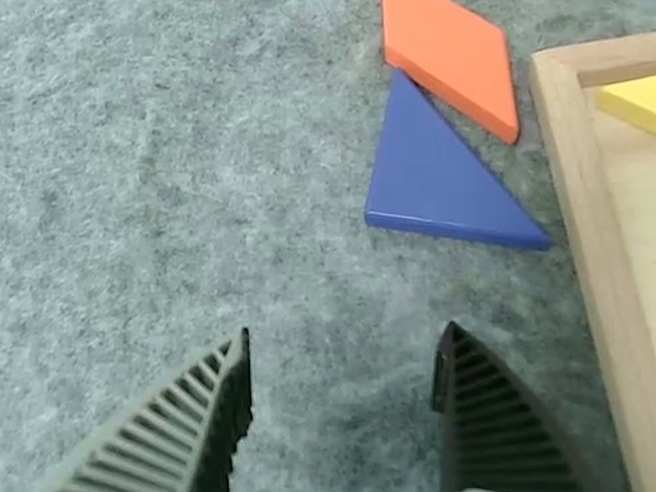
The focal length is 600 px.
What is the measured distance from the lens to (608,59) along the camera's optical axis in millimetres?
168

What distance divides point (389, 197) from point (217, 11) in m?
0.096

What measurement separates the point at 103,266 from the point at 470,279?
10.7cm

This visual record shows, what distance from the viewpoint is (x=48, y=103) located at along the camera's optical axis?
0.661ft

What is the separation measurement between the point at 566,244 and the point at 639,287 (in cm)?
2.0

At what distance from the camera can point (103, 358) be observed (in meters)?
0.170

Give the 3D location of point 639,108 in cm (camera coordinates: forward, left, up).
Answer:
(16.2, -8.3, 3.7)

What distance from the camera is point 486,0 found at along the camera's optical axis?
0.193m

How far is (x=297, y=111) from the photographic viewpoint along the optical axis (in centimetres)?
18.8

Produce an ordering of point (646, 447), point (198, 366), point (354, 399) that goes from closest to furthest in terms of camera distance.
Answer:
point (198, 366), point (646, 447), point (354, 399)

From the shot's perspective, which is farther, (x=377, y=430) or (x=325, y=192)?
(x=325, y=192)

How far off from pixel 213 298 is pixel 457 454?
0.097 metres

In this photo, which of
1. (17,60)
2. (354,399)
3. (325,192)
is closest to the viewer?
(354,399)

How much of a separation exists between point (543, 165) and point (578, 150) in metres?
0.011

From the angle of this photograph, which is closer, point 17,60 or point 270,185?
point 270,185

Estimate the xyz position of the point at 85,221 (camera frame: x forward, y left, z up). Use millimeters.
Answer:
(185, 75, 8)

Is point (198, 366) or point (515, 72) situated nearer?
point (198, 366)

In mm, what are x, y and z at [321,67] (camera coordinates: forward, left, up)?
(192, 2, 57)

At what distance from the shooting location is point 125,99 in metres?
0.198

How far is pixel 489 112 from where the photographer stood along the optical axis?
0.166m

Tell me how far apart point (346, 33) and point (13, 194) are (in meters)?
0.119

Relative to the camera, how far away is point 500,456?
0.090m

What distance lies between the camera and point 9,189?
0.193 m
